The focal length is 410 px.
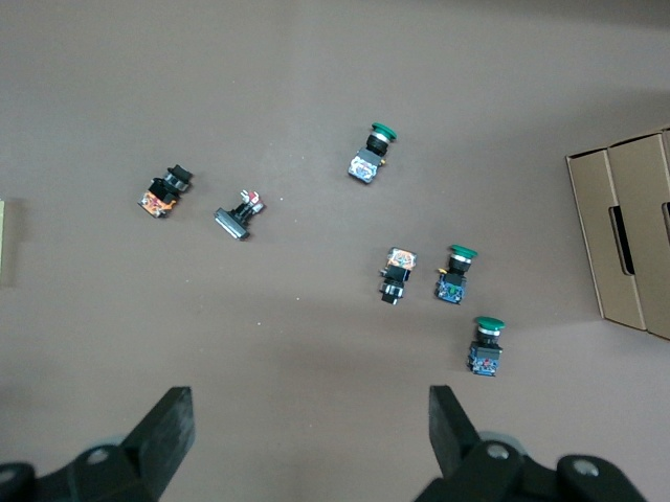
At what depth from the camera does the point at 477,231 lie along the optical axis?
58.5 centimetres

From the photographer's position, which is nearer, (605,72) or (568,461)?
(568,461)

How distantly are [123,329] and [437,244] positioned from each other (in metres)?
0.479

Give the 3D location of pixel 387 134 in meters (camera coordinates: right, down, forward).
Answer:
(0.069, -0.161, 0.551)

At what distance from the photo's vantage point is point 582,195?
0.563m

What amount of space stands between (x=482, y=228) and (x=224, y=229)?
0.373 m

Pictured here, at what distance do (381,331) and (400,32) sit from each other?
0.428 meters

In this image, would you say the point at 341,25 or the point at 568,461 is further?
the point at 341,25

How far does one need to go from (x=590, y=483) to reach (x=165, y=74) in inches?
25.59

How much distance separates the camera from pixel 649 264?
18.56 inches

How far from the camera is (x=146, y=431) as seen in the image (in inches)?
4.68

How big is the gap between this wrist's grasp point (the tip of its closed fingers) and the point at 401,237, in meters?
0.442

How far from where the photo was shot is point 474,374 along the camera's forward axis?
0.597 metres

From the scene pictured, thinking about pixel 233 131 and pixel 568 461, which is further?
pixel 233 131

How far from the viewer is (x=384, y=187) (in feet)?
1.911

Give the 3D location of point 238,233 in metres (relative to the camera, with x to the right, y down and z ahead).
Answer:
(-0.137, -0.026, 0.561)

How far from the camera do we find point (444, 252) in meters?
0.587

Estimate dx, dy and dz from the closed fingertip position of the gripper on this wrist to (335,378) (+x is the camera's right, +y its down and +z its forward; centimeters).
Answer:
(0.8, 12.6, 43.5)

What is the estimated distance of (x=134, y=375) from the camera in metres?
0.601

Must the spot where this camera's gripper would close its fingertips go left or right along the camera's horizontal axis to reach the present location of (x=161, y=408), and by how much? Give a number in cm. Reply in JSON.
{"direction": "left", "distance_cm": 4.7}

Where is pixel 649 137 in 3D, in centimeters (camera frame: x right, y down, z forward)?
(33.3, -12.3, 42.8)

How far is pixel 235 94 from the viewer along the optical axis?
1.892 ft

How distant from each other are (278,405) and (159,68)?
0.520 m

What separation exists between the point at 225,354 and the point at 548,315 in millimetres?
478

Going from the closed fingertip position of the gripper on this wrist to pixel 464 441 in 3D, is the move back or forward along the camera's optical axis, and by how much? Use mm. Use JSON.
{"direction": "back", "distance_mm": 50}
